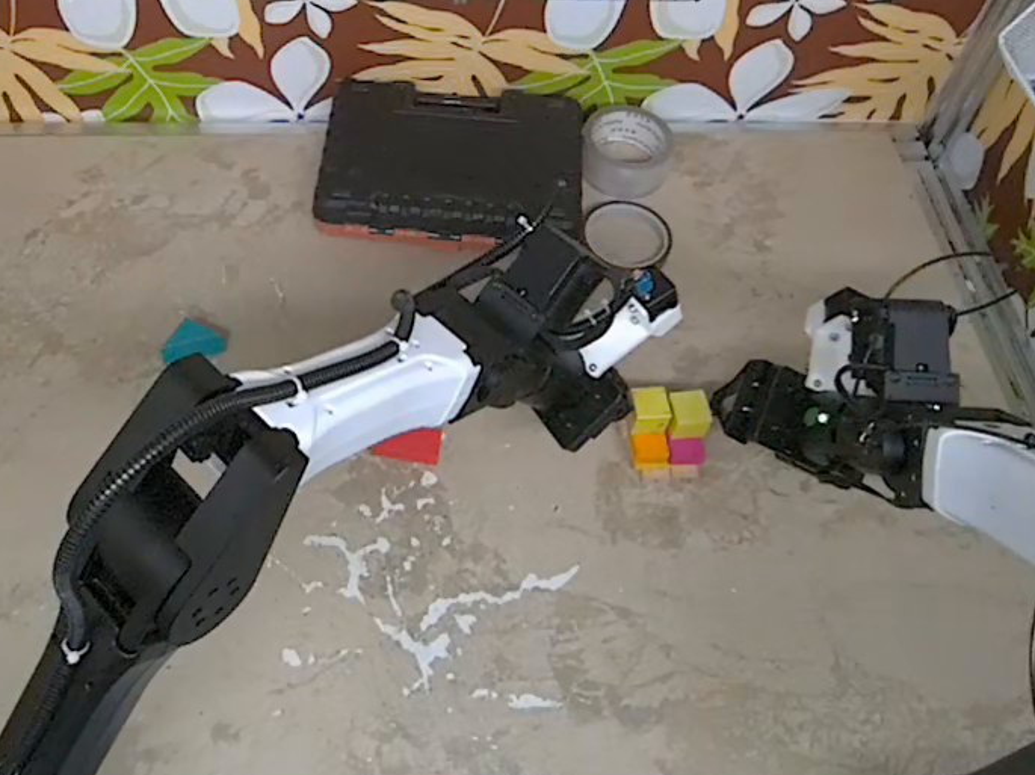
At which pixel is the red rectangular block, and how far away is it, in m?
(423, 446), 0.986 m
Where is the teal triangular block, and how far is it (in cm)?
(189, 337), 103.6 cm
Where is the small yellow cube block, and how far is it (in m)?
(691, 419), 0.928 m
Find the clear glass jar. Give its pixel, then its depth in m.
(624, 151), 1.202 m
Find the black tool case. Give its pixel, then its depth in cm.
(404, 162), 114.9 cm
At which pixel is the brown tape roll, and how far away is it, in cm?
(627, 233), 113.0 cm
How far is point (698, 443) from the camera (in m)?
0.941
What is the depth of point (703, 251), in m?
1.126
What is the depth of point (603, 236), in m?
1.127
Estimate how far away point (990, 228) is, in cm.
119.5
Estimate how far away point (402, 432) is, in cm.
67.8
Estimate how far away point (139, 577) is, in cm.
56.8
